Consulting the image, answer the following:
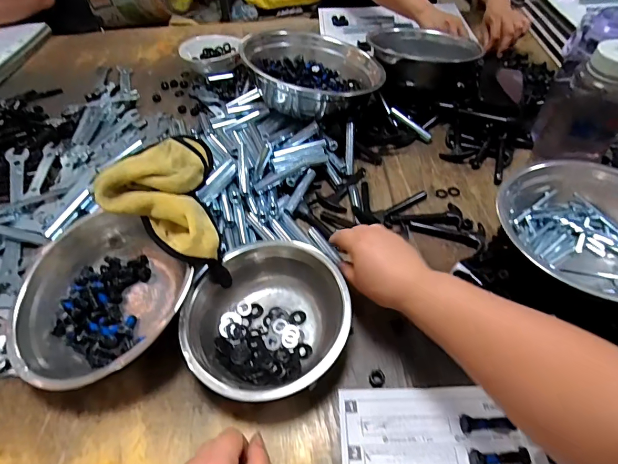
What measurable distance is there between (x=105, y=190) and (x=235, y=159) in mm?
206

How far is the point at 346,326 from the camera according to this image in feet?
1.36

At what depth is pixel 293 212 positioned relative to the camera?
0.59 meters

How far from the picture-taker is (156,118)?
778 millimetres

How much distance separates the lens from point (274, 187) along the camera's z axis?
0.62 meters

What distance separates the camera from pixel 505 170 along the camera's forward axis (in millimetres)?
666

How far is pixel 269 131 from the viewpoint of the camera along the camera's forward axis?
684 millimetres

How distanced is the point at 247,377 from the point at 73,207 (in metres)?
0.38

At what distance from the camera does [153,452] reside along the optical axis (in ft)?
1.31

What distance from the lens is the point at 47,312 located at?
0.48 meters

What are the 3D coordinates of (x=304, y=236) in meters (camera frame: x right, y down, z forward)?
(-0.007, 0.006, 0.566)

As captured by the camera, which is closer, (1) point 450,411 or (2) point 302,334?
(1) point 450,411

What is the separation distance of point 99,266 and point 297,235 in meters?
0.27

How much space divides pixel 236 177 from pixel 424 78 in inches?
16.25

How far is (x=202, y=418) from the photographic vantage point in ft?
1.37

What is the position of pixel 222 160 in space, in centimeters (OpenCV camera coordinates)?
(-14.0, -11.5, 63.4)

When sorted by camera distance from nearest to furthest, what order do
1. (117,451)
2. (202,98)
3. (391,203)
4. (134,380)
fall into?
(117,451) → (134,380) → (391,203) → (202,98)

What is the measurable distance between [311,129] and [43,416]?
53.0 centimetres

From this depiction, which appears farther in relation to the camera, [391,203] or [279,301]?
[391,203]

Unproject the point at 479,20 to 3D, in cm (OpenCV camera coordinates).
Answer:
(42.6, -52.9, 98.3)

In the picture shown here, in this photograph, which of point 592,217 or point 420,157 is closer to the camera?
point 592,217

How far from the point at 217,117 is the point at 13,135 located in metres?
0.38

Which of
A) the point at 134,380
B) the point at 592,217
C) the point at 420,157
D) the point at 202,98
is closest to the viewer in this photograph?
the point at 134,380
